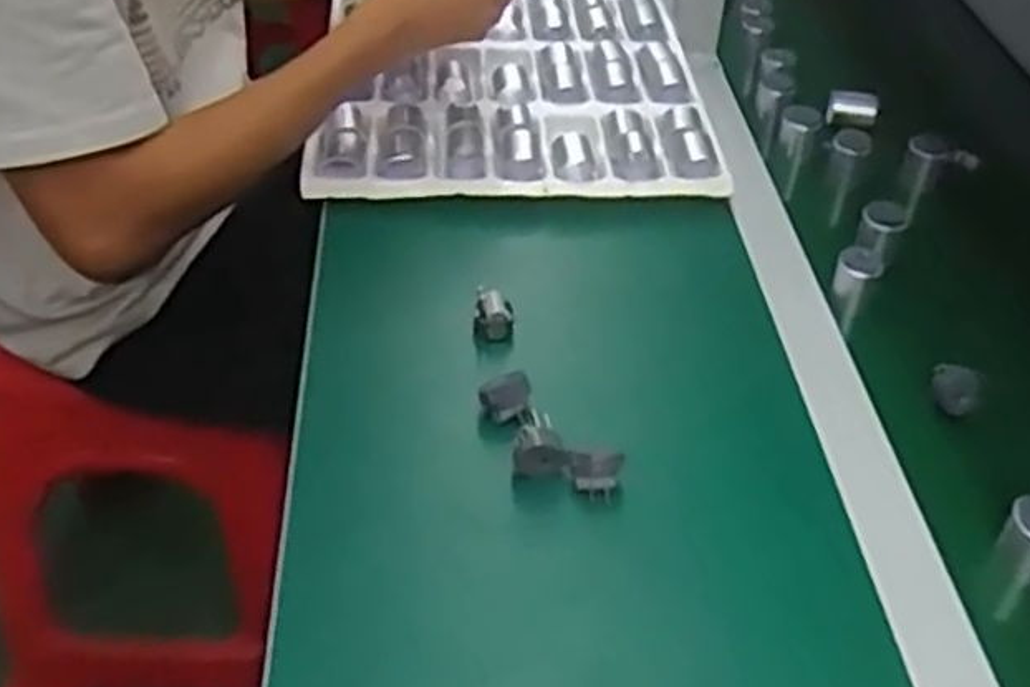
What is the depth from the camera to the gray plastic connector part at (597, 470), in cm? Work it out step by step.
Edges: (569, 464), (624, 464)
Real size across the line of sight ≈ 3.0 cm
Size in the image = 624 - 569 = 55 px
Focal length ≈ 1090 px
Distance from the camera = focal length × real size / size in the image = 1090 × 3.0 / 55 = 59.5 cm
